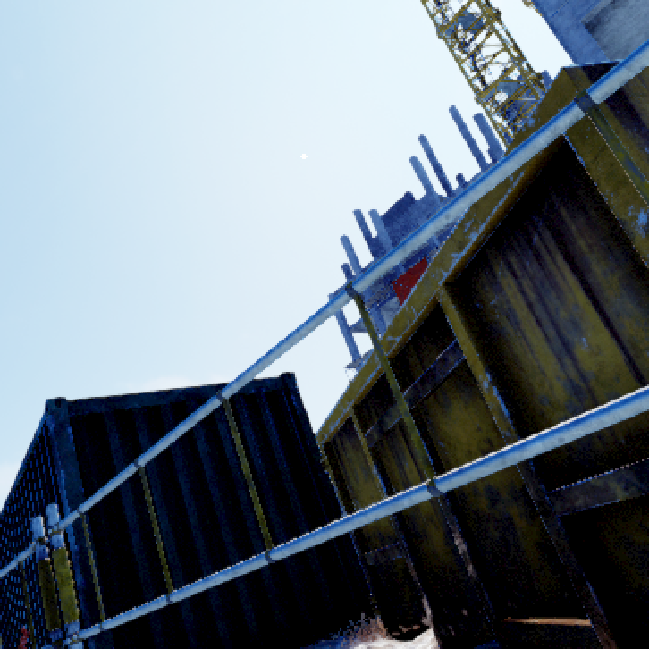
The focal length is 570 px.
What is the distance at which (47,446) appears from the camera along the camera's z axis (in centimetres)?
470

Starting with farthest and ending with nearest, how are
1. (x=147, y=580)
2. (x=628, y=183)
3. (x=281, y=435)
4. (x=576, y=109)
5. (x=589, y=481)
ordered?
1. (x=281, y=435)
2. (x=147, y=580)
3. (x=589, y=481)
4. (x=628, y=183)
5. (x=576, y=109)

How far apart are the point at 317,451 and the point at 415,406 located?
9.56 feet

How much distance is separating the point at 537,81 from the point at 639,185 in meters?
34.7

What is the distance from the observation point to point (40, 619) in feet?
17.9

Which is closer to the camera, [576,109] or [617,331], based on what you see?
[576,109]

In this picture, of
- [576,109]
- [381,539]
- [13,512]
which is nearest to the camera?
[576,109]

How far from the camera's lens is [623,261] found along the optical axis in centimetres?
164

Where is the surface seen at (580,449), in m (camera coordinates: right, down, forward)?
(0.86, 0.43, 1.95)

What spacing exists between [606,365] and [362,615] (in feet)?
12.5

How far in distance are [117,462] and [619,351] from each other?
13.3 ft

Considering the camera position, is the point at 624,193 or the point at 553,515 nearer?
the point at 624,193

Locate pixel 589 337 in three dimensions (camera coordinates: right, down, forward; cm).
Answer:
(82, 5, 181)

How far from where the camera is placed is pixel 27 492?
18.2 ft

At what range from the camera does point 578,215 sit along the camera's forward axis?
1.75 m

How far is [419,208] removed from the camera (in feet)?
179

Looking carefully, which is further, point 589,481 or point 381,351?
point 589,481

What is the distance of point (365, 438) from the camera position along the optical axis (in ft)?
12.2

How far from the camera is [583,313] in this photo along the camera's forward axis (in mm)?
1811

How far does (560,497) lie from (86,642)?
379 cm

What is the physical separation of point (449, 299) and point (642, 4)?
1996cm

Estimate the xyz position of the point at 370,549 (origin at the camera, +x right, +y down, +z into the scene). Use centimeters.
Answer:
(35, 173, 428)

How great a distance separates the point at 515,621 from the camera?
2.49m
